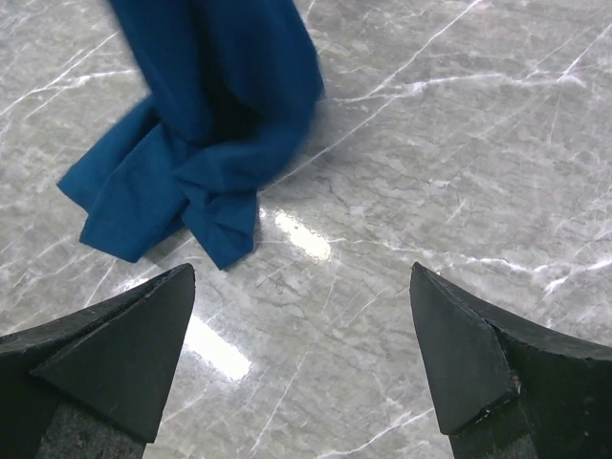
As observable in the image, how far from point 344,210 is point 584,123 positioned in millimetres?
228

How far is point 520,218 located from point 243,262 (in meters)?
0.245

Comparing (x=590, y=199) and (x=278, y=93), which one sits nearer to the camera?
(x=278, y=93)

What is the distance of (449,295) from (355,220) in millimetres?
232

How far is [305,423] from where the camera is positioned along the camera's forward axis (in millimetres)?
298

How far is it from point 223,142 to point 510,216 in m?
0.263

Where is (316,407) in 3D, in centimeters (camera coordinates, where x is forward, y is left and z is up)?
(30.0, -0.3, -14.4)

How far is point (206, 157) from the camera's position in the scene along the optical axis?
32.3cm

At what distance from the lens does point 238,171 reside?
0.323 m

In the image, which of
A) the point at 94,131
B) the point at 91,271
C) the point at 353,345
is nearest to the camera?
the point at 353,345

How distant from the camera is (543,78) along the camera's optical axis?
0.351 metres

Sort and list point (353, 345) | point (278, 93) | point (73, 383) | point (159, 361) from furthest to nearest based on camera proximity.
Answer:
point (353, 345), point (278, 93), point (159, 361), point (73, 383)

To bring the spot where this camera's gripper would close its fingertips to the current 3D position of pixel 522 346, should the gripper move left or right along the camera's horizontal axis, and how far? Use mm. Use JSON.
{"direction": "right", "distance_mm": 45}

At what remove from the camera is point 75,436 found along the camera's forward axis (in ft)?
0.255

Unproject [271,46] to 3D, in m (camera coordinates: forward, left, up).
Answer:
(0.250, 0.028, 0.121)

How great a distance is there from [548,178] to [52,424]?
0.367 meters

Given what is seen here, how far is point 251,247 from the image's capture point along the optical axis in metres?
0.343

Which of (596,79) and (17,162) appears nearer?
(596,79)

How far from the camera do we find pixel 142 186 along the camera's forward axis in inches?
13.49

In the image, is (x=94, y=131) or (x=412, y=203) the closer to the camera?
(x=412, y=203)

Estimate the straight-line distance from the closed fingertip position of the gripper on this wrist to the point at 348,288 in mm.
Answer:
181

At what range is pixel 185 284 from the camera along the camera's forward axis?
0.456 ft

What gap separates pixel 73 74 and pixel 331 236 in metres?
0.375

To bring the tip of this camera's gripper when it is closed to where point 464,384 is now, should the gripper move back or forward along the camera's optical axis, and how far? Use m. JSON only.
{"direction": "back", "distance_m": 0.055}

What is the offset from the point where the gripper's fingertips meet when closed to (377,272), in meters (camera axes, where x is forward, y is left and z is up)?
(0.174, -0.060, -0.020)

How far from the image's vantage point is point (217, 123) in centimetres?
34.1

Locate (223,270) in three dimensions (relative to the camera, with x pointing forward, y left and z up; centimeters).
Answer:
(34.6, 8.3, -3.9)
